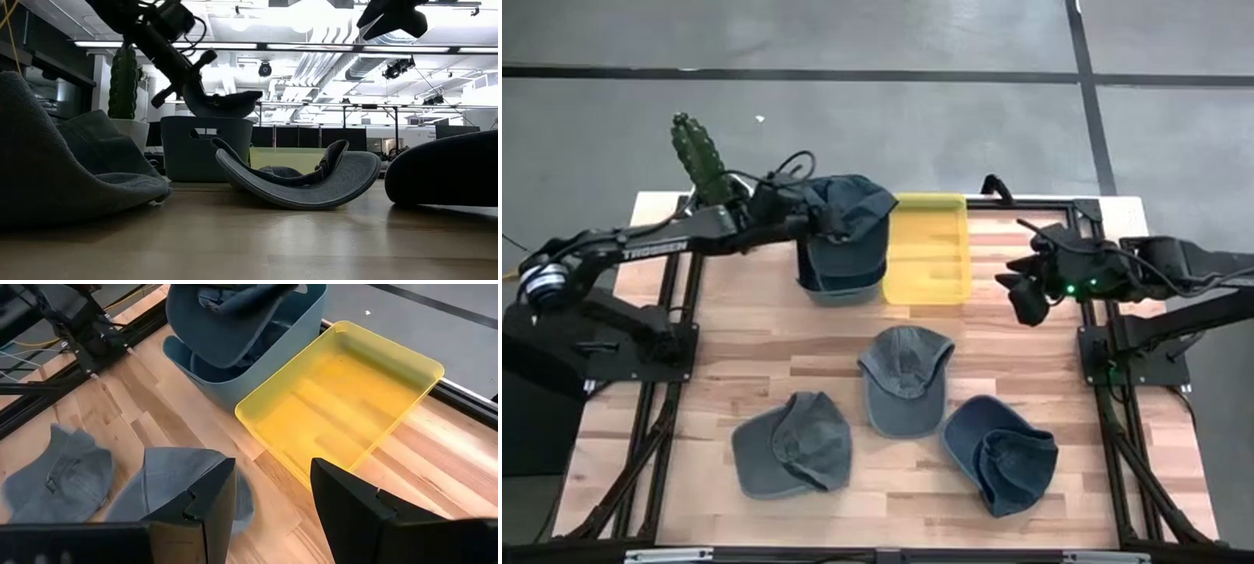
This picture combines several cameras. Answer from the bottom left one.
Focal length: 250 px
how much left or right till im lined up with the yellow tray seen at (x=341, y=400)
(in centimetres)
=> right by 13.9 cm
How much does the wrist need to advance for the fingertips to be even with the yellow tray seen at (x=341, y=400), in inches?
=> 12.7 in
